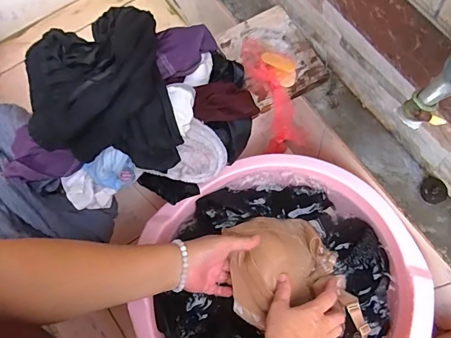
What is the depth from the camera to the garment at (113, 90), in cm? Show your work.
Opposite edges: (136, 7), (136, 166)
Actual size across the view ≈ 19.1 cm
Apparent size = 166 - 7 = 159 px
Focal length ≈ 380 px
Distance from the camera = focal length * actual size / apparent size = 380 * 19.1 / 159 = 45.6 cm
